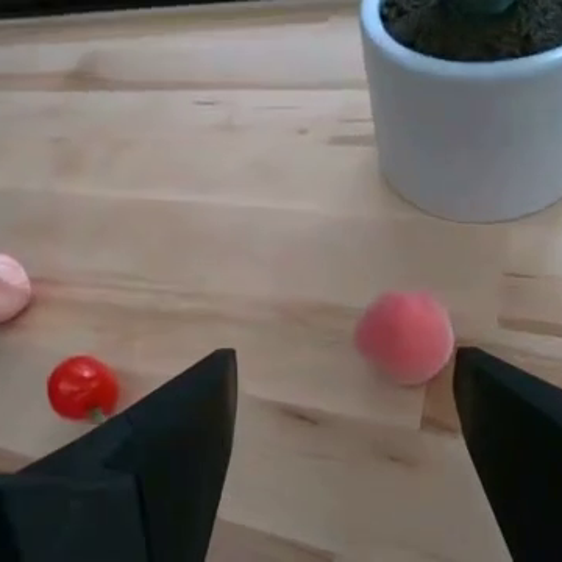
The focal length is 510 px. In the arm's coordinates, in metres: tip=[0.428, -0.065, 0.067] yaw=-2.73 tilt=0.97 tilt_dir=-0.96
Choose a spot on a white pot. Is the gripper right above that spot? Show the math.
White pot: pixel (500, 108)
Going straight down, the gripper lands at: (397, 456)
Offset right in the picture ≈ 0.049 m
Offset up in the picture ≈ 0.093 m
Picture right, in the arm's axes = (cos(yaw), sin(yaw)) = (cos(-2.73), sin(-2.73)) = (-0.916, -0.400)
Picture up, in the arm's axes = (-sin(yaw), cos(yaw)) = (0.400, -0.916)
Move = offset right * picture right + offset up * picture up = 0.049 * (-0.916, -0.400) + 0.093 * (0.400, -0.916) = (-0.008, -0.105) m
Target = tip + move = (0.428, -0.065) + (-0.008, -0.105) = (0.420, -0.170) m
Length of the move = sqrt((-0.008)^2 + (-0.105)^2) = 0.105 m
Lined up (within 0.02 m)? 0.105 >= 0.02, so no
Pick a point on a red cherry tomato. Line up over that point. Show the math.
Red cherry tomato: pixel (83, 387)
Going straight down, the gripper lands at: (397, 456)
Offset right in the picture ≈ -0.114 m
Offset up in the picture ≈ 0.027 m
Picture right, in the arm's axes = (cos(yaw), sin(yaw)) = (cos(-2.73), sin(-2.73)) = (-0.916, -0.400)
Picture up, in the arm's axes = (-sin(yaw), cos(yaw)) = (0.400, -0.916)
Move = offset right * picture right + offset up * picture up = -0.114 * (-0.916, -0.400) + 0.027 * (0.400, -0.916) = (0.115, 0.021) m
Target = tip + move = (0.428, -0.065) + (0.115, 0.021) = (0.543, -0.044) m
Length of the move = sqrt(0.115^2 + 0.021^2) = 0.117 m
Lined up already (within 0.02 m)? 0.117 >= 0.02, so no
